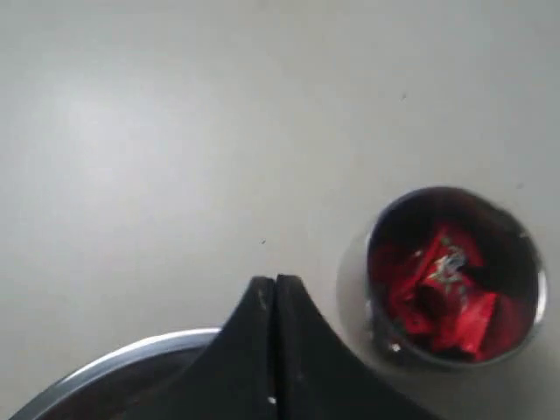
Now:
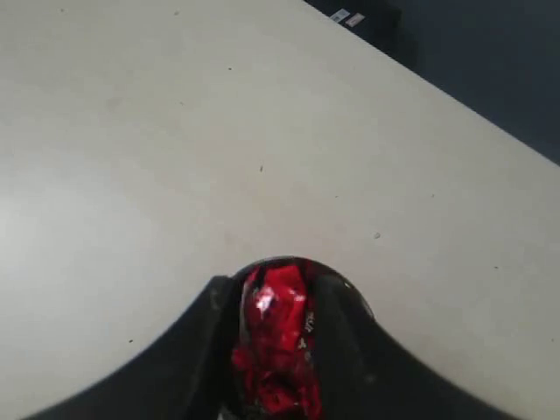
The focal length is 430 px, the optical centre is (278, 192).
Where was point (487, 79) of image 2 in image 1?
out of view
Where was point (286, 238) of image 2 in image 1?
[420, 173]
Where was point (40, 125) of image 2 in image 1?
[187, 24]
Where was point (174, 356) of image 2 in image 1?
on the gripper
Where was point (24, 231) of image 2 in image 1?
[171, 125]
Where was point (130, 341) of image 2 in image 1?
[263, 242]
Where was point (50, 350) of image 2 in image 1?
[193, 236]
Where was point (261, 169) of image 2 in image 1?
[400, 98]
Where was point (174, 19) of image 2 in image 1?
out of view
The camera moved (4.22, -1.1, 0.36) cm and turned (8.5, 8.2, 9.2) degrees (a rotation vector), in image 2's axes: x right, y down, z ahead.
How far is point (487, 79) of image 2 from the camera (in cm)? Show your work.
Same point in image 1: out of view, so can't triangulate
Depth by eye ~ 59.6 cm
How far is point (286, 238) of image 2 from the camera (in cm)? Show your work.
Same point in image 1: (420, 173)
Lens distortion: small
Corrected for the turn = (420, 173) rotated by (-8.5, -8.2, -9.2) degrees = (355, 219)
Disparity in x = 355 - 286 = 69 px
Pixels from centre = 355 - 278 = 77 px
Depth = (focal length * move right - pixels from centre * move ahead) / disparity = (430 * 4.22 - 77 * 0.36) / 69 = (1814.6 - 27.72) / 69 = 1786.88 / 69 = 25.9 cm
